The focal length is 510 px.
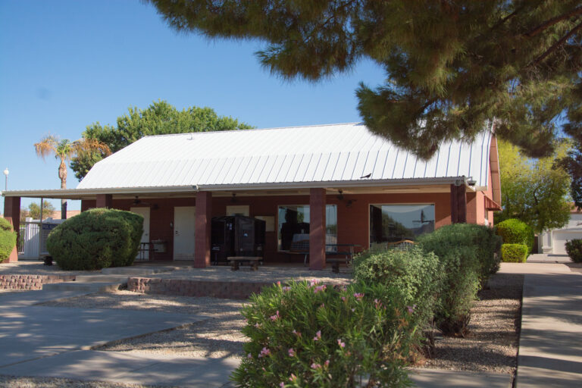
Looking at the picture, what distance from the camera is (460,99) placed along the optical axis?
8086mm

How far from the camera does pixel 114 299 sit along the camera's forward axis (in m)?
11.0

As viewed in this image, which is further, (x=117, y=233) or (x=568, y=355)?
(x=117, y=233)

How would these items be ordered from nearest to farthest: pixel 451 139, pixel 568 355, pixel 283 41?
pixel 568 355, pixel 283 41, pixel 451 139

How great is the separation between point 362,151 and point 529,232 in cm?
1262

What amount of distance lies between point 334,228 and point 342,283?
8.61 meters

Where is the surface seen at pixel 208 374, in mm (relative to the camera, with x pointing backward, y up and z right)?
(-5297, -1876, -853)

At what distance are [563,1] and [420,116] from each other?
9.04 ft

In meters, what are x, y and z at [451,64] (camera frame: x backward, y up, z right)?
(-7.48, 1.90, 2.35)

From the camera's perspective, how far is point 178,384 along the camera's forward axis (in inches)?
195

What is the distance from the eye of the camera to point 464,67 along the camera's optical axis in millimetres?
7820

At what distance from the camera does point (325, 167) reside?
1845 centimetres

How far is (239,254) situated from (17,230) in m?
8.91

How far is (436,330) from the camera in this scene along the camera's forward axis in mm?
7590

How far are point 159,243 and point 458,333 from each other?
15.9m

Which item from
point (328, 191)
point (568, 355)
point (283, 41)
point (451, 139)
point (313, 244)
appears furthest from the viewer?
point (328, 191)

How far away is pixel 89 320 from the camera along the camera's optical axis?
850cm

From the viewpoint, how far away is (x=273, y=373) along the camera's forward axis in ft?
10.9

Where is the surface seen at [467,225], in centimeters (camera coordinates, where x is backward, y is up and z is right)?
(-1091, -67, 377)

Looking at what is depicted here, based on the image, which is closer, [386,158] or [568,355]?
[568,355]

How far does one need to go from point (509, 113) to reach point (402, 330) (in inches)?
267

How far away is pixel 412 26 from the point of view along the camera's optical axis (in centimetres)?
591

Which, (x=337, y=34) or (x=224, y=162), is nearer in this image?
(x=337, y=34)
